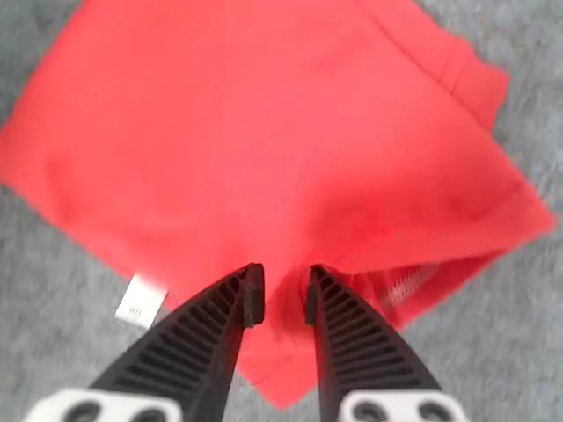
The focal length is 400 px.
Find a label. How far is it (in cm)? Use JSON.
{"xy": [139, 303], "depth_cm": 18.1}
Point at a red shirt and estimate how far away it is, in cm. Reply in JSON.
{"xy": [265, 132], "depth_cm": 17.1}
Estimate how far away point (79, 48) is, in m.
0.150
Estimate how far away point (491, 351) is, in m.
0.202
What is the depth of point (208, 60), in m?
0.164
